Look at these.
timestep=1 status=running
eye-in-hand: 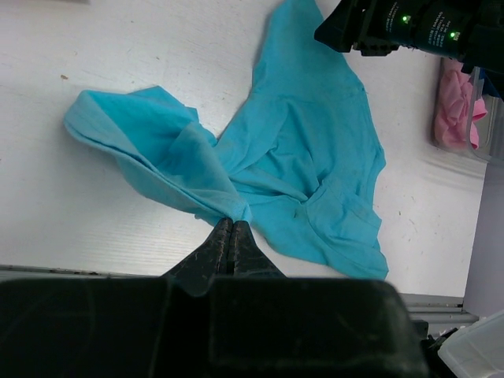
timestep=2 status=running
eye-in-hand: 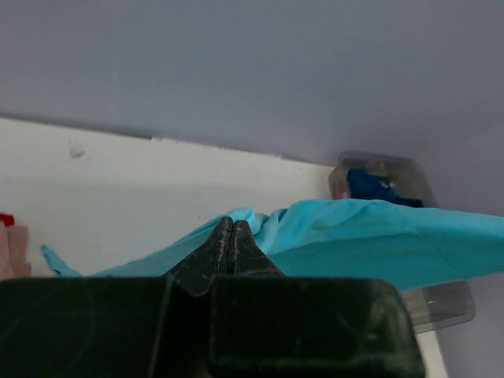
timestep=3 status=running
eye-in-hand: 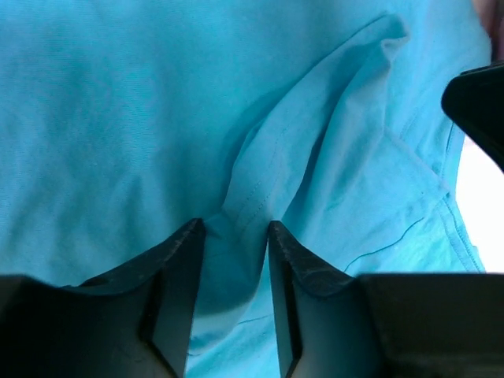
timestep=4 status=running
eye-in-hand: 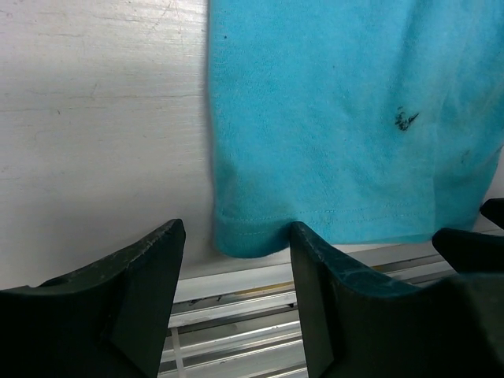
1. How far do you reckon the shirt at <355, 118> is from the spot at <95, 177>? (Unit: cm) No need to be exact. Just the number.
12
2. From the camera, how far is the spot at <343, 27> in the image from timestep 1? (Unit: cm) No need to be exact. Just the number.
39
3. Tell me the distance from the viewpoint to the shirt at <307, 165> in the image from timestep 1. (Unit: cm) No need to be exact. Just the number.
47
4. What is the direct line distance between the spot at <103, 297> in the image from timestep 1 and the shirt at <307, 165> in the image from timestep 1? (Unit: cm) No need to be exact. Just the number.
45
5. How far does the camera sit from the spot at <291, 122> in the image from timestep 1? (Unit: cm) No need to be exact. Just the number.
46
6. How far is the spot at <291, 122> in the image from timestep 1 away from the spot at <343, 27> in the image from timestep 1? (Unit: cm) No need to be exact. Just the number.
14
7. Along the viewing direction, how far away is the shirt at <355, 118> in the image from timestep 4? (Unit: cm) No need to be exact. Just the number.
15
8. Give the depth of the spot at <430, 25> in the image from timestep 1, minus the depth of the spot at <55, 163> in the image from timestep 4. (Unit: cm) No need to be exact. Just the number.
19
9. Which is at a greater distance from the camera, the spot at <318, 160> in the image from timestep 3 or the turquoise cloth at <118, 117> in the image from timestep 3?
spot at <318, 160> in the image from timestep 3
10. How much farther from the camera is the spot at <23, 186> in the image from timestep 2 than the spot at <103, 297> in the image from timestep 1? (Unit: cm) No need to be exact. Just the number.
50
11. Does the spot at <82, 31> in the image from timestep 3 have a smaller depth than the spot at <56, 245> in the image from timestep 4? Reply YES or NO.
YES
